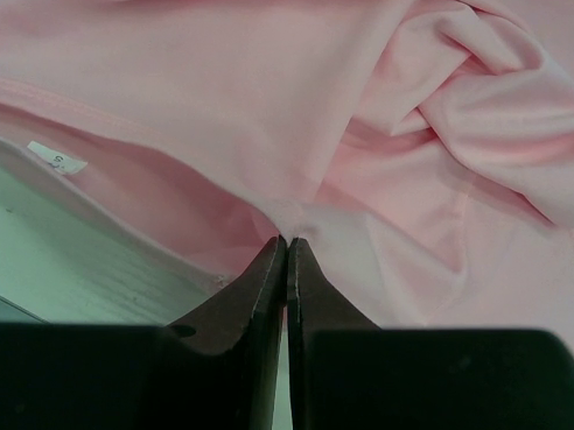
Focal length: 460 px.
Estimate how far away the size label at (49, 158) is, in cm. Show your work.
Physical span: about 2.4 cm
Opposite edges: (32, 151), (79, 170)
Apparent span = sqrt((79 - 32)^2 + (170 - 151)^2) = 51 px
Distance from the camera = focal length * physical span / apparent span = 460 * 2.4 / 51 = 21.6 cm
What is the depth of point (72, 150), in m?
0.23
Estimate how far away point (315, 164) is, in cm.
24.2
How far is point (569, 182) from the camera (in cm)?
26.4
